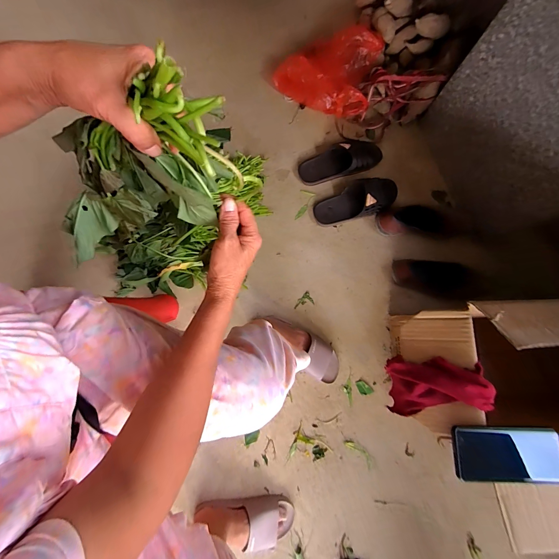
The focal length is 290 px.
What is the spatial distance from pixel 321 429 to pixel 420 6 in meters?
1.283

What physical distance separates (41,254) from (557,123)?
126.6cm

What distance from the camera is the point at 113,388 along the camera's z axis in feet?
1.106

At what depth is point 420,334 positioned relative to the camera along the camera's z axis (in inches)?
20.74

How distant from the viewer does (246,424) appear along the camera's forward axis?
0.358 meters

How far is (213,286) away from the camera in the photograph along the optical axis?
13.24 inches

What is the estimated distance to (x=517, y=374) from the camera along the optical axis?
28.24 inches

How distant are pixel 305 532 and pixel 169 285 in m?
0.716

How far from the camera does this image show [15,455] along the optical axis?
23.3 centimetres

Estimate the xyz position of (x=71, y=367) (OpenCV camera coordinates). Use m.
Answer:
(-0.203, 0.084, 0.282)

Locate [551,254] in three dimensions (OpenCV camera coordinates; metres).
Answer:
(0.742, -0.070, 0.781)

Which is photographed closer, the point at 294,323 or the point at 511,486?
the point at 511,486

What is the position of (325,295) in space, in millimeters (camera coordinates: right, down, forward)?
(133, 44, 831)

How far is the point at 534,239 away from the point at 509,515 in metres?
0.694

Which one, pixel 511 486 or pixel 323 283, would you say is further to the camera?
pixel 323 283

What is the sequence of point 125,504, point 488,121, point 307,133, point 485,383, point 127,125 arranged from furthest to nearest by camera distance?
point 307,133 → point 488,121 → point 485,383 → point 125,504 → point 127,125

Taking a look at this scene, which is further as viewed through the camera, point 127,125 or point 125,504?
point 125,504

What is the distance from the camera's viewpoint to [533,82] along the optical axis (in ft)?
1.875

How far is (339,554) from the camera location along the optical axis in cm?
72.4

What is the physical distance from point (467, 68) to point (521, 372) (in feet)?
2.502

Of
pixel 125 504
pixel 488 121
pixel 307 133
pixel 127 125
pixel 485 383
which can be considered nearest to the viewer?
pixel 127 125

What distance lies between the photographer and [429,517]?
0.730 meters

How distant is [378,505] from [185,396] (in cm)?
72.8
